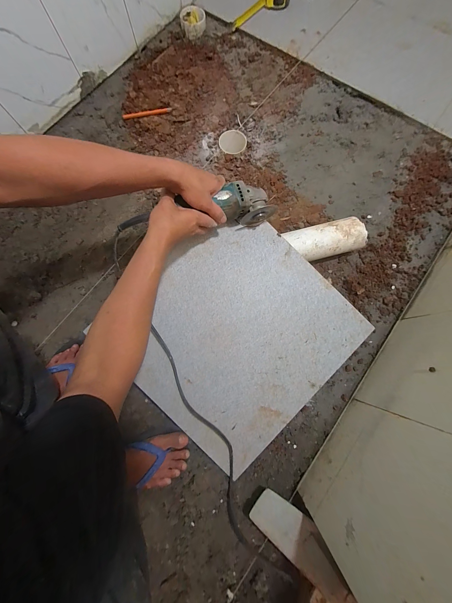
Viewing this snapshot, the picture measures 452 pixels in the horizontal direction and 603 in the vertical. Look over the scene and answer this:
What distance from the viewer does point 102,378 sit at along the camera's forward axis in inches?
11.79

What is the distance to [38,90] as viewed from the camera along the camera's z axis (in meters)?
0.67

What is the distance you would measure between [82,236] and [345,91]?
1.01 metres

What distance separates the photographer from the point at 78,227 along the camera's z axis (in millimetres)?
684

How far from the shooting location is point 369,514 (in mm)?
348

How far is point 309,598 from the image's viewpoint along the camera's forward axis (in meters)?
0.44

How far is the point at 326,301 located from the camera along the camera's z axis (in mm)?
556

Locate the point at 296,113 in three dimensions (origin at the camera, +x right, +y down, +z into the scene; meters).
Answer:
(0.239, -0.639, 0.770)

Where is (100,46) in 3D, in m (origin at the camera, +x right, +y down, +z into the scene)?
(-0.403, -0.820, 0.731)

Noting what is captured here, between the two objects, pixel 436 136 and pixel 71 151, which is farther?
pixel 436 136

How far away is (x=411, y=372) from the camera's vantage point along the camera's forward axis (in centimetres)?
45.6

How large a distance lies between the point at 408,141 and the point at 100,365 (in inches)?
42.03

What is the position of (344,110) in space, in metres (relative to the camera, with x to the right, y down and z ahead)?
(0.404, -0.655, 0.777)

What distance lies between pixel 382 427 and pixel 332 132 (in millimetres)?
874

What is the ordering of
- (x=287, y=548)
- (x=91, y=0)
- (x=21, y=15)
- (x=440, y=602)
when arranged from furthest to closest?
(x=91, y=0) → (x=21, y=15) → (x=287, y=548) → (x=440, y=602)

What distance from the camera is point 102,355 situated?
0.31 m

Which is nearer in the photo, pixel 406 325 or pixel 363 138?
pixel 406 325

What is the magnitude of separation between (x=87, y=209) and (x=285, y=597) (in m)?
1.07

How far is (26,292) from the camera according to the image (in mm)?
636

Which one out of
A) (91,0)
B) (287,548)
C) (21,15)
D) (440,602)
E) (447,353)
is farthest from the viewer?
(91,0)

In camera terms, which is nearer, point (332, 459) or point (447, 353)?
point (447, 353)

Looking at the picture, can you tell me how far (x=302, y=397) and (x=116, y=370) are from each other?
43.0 centimetres

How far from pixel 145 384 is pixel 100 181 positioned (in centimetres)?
41.8
